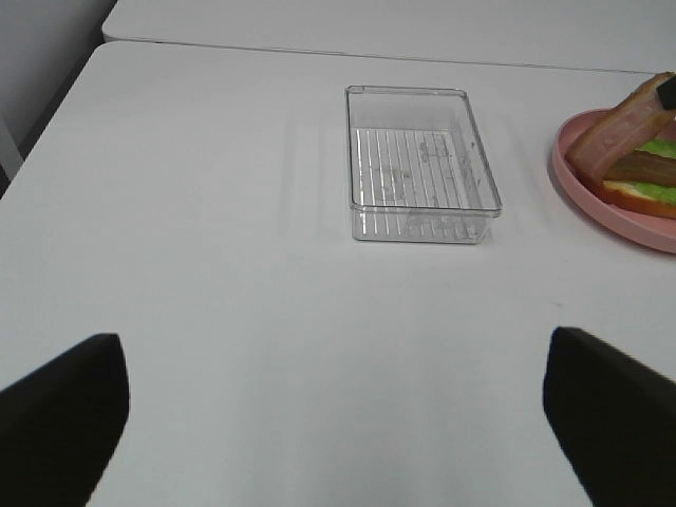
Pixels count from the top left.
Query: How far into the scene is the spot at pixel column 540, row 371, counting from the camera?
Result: approx. 401 mm
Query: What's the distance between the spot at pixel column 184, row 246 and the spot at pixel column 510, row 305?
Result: approx. 286 mm
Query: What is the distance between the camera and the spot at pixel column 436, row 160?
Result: approx. 567 mm
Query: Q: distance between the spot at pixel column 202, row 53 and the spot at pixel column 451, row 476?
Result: approx. 570 mm
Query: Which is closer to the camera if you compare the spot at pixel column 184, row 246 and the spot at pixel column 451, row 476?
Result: the spot at pixel column 451, row 476
